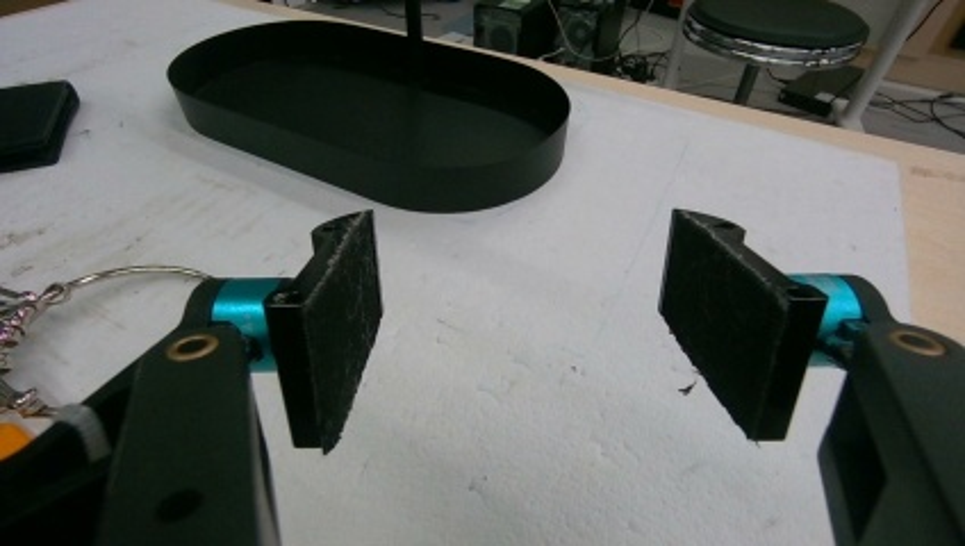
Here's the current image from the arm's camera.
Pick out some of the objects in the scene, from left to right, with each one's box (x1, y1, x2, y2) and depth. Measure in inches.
1. black box: [0, 82, 80, 173]; 12.4 in
2. black oval tray: [168, 20, 569, 212]; 14.0 in
3. black computer tower: [555, 0, 626, 73]; 62.2 in
4. black round stool: [683, 0, 869, 105]; 33.1 in
5. black box: [778, 66, 863, 116]; 69.4 in

